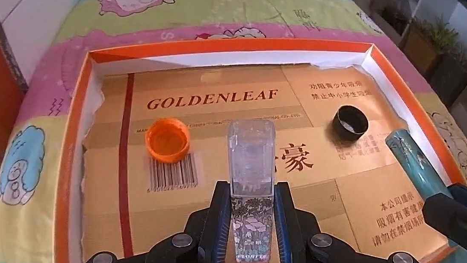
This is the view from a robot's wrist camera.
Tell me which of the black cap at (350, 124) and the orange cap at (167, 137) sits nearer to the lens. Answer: the orange cap
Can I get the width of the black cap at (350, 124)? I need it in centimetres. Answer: 3.0 centimetres
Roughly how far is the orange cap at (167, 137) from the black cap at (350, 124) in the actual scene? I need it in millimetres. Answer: 151 millimetres
